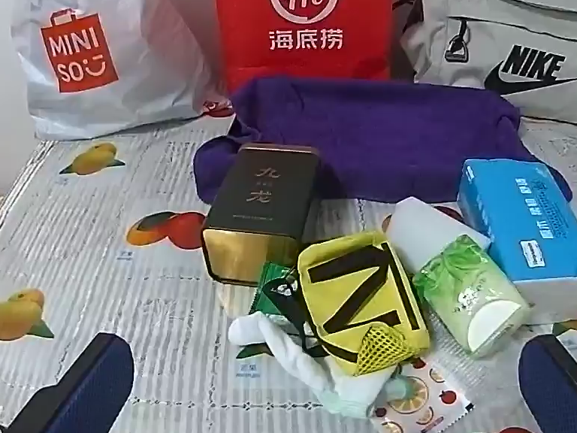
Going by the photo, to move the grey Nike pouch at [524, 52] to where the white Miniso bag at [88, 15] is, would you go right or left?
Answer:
left
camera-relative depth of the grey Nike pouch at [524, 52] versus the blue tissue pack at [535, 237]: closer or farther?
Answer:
farther
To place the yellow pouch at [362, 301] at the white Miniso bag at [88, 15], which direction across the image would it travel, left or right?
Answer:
left
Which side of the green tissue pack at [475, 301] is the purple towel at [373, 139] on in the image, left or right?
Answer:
left
